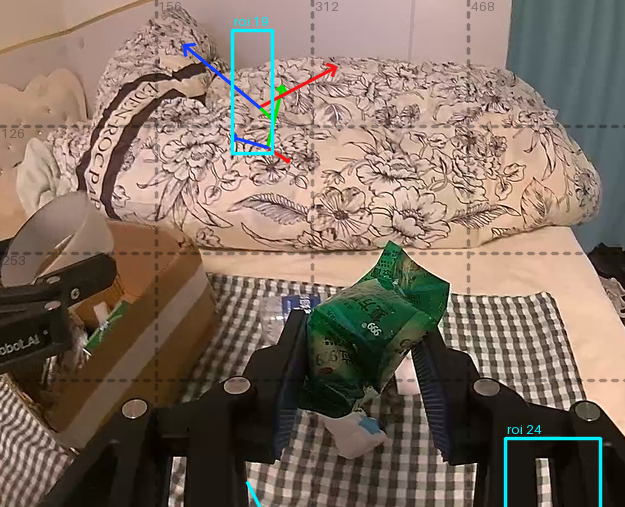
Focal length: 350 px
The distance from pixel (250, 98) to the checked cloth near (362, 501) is 71.7 centimetres.
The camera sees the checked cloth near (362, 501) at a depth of 27.6 centimetres.
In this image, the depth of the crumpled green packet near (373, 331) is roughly 9.8 centimetres.
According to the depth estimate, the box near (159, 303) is 34.4 centimetres from the camera.
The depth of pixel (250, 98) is 67.9 centimetres.
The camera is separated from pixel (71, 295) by 13.5 centimetres.
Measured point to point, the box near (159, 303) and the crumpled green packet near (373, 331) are 30.7 centimetres apart.
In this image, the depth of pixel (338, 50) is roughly 105.7 centimetres.
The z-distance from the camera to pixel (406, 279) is 11.8 centimetres.
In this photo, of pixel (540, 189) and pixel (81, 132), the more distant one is pixel (81, 132).
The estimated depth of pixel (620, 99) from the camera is 83.6 centimetres.
